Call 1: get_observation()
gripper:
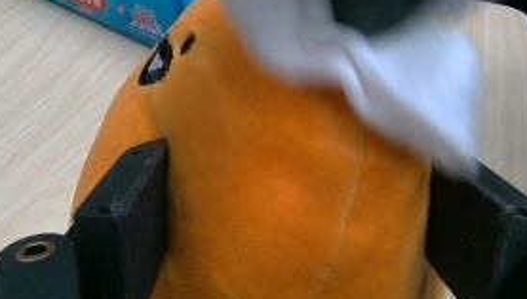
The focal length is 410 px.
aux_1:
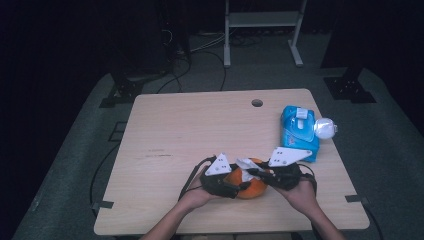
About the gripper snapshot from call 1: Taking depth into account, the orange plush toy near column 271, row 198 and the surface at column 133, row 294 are 29 mm apart.
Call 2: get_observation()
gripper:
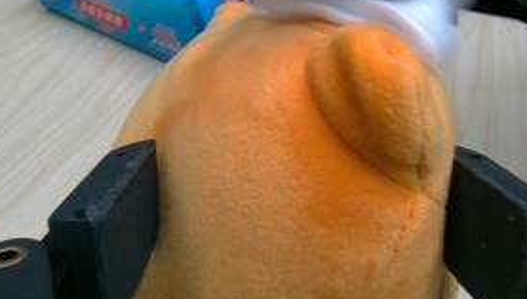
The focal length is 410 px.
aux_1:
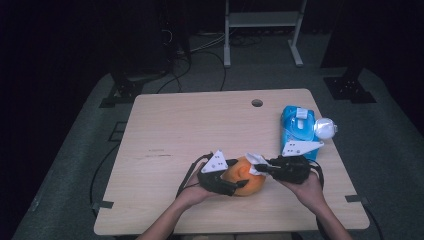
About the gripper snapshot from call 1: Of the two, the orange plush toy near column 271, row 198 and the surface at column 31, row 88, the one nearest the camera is the orange plush toy near column 271, row 198.
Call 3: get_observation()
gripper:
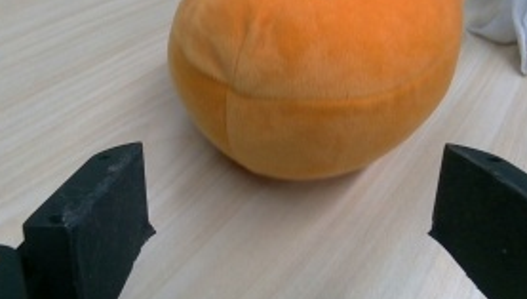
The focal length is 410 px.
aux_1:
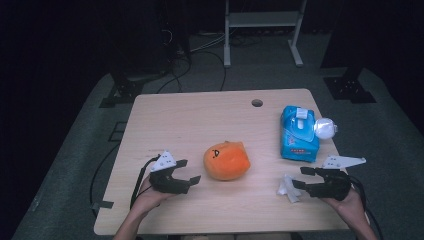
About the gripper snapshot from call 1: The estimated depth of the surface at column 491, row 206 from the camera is 70 mm.
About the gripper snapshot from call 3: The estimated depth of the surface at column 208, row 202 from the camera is 194 mm.
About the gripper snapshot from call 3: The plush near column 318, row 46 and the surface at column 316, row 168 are 51 mm apart.
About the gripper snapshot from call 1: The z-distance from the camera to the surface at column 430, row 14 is 76 mm.
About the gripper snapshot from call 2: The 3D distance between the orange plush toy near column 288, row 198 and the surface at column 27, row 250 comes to 43 mm.
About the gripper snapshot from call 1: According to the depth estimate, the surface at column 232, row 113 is 78 mm from the camera.
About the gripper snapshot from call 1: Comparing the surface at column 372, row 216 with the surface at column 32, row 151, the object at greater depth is the surface at column 32, row 151.
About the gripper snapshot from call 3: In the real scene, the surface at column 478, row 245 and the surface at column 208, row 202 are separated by 129 mm, point to point.
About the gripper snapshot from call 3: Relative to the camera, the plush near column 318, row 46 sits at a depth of 136 mm.
